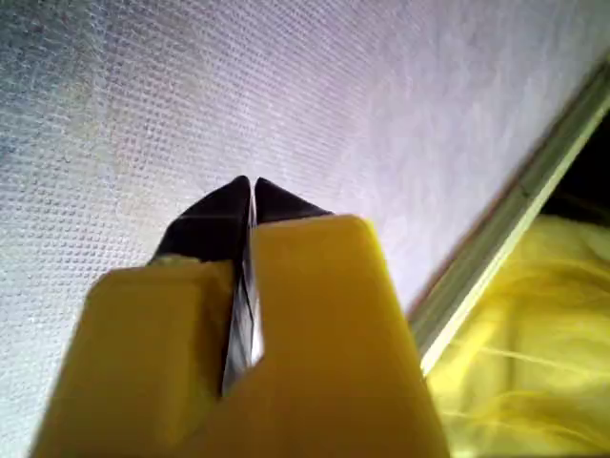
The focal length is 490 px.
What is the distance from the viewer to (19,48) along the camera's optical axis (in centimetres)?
9.2

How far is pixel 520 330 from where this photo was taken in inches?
15.98

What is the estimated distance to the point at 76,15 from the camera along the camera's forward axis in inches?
3.78

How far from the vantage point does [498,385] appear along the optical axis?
1.277 ft

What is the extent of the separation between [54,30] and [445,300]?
285mm

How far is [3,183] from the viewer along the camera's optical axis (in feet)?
0.334

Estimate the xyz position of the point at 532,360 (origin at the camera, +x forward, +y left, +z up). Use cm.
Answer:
(39.5, -18.0, -9.0)

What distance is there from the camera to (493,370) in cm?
39.3

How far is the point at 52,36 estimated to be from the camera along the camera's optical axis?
0.095 meters

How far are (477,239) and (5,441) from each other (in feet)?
0.988

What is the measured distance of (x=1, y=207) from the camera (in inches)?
4.09

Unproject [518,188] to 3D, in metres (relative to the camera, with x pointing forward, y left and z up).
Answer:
(0.365, -0.156, 0.045)

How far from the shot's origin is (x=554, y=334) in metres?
0.404

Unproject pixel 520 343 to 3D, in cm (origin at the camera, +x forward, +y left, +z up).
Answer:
(40.1, -17.4, -7.7)
